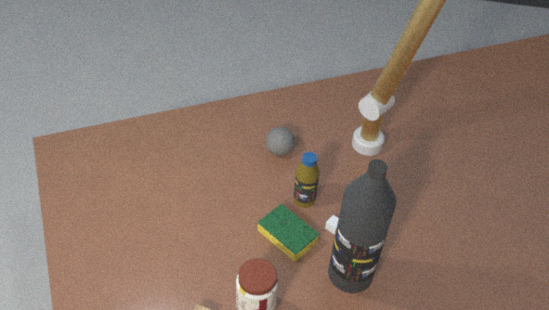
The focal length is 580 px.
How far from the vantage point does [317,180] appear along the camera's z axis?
1.19m

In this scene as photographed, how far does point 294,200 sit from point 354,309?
273mm

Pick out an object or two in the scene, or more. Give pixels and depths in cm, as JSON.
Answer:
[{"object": "bottle", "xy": [361, 229], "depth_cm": 95.6}, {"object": "sponge", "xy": [288, 232], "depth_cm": 115.5}, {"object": "ball", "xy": [280, 141], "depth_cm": 128.7}]

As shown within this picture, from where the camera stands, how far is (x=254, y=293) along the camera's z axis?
0.98 m

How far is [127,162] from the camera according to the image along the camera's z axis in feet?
4.27

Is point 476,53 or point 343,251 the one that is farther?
point 476,53

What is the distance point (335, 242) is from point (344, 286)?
0.340 ft

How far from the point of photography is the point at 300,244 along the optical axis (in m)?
1.14

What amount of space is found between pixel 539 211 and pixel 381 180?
21.42 inches

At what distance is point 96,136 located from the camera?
1.35 meters

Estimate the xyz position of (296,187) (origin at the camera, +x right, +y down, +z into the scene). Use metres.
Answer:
(0.046, 0.068, 1.206)

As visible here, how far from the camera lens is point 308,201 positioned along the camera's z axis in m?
1.22

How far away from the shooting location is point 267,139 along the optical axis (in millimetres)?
1306

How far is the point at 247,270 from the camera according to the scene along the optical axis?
1.00m

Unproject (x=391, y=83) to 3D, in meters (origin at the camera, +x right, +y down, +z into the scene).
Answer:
(0.240, -0.147, 1.187)

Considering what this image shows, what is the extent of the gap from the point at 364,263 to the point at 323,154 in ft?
1.23

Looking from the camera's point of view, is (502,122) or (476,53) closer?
(502,122)
